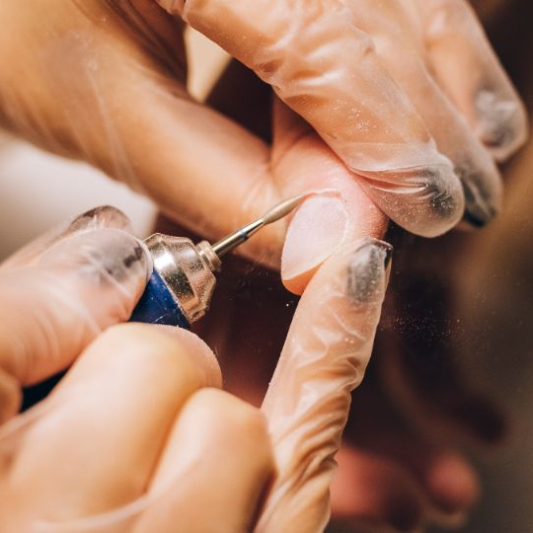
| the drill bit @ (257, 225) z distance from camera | 128 millimeters |
